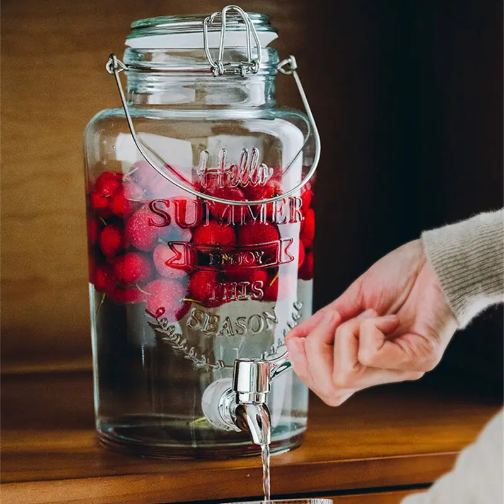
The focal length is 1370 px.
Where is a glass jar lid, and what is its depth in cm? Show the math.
Position in the image: (193, 32)
Edge pixels: (128, 34), (275, 28)
Apparent size = sqrt((275 - 128)^2 + (34 - 28)^2) = 147 px
Physical size ≈ 9.7 cm
Distance = focal length * physical size / apparent size = 1370 * 9.7 / 147 = 90.4 cm
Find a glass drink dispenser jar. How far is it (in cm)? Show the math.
Position in the image: (198, 233)
Edge pixels: (182, 453), (210, 16)
Apparent size = sqrt((210 - 182)^2 + (453 - 16)^2) = 438 px
Physical size ≈ 28.8 cm
Distance = focal length * physical size / apparent size = 1370 * 28.8 / 438 = 90.1 cm
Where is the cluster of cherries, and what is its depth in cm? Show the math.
Position in the image: (150, 252)
Edge pixels: (89, 237), (312, 257)
Apparent size = sqrt((312 - 89)^2 + (257 - 237)^2) = 224 px
Physical size ≈ 14.6 cm
Distance = focal length * physical size / apparent size = 1370 * 14.6 / 224 = 89.3 cm
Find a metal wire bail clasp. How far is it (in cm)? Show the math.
Position in the image: (249, 34)
Edge pixels: (221, 11), (242, 76)
Apparent size = sqrt((242 - 221)^2 + (76 - 11)^2) = 68 px
Physical size ≈ 4.4 cm
Distance = focal length * physical size / apparent size = 1370 * 4.4 / 68 = 88.6 cm
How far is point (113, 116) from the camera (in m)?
0.908
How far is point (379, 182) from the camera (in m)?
1.151
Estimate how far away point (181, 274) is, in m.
0.884
